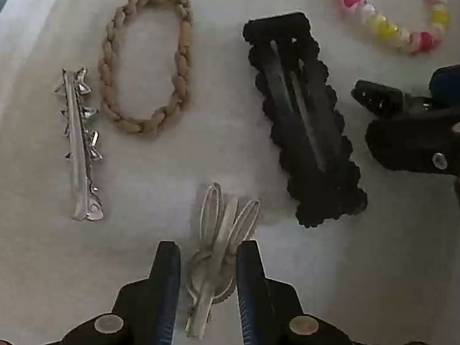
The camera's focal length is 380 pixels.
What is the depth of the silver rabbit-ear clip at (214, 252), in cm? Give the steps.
Real size ~ 5.3 cm
Opposite edges: (186, 333), (235, 195)
Size in the image = sqrt((235 - 186)**2 + (333 - 195)**2) = 146 px
Distance from the camera = focal length * real size / size in the image = 380 * 5.3 / 146 = 13.8 cm
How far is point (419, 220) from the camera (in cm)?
13.2
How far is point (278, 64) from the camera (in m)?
0.14
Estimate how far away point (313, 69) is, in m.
0.14
